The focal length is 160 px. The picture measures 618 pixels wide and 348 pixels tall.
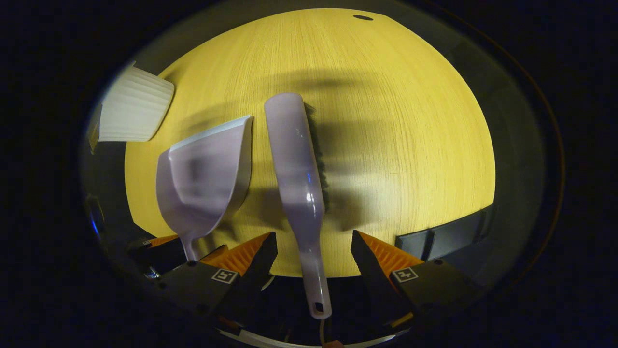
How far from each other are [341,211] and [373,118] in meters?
0.123

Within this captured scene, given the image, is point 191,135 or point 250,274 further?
point 191,135

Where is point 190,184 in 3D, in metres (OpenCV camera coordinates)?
(-0.188, 0.012, 0.191)

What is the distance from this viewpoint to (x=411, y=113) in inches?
5.62

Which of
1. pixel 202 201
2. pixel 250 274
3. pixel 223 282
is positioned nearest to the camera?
pixel 223 282

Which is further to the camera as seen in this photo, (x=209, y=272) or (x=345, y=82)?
(x=345, y=82)

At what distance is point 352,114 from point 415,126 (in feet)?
0.261

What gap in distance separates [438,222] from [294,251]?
0.194 meters

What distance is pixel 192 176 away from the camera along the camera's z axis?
0.190m

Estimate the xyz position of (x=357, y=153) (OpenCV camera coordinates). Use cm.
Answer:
(4.9, -2.8, 15.5)

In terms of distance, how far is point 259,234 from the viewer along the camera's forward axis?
0.182 metres

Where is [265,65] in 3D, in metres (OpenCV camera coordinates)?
(-0.068, -0.194, 0.171)

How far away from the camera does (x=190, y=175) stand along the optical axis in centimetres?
19.0

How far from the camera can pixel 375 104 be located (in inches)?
5.87

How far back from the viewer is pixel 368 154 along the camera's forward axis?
0.503 ft

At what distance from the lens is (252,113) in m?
0.174

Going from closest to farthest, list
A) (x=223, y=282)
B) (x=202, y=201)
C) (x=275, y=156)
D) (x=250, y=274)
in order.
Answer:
(x=223, y=282) < (x=250, y=274) < (x=275, y=156) < (x=202, y=201)

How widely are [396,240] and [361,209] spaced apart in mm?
68

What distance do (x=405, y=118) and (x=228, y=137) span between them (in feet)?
0.728

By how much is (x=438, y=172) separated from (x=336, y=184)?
13.1 cm

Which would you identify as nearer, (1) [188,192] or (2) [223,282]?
(2) [223,282]

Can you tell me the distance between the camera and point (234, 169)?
17.7 cm

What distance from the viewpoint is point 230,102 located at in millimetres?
179
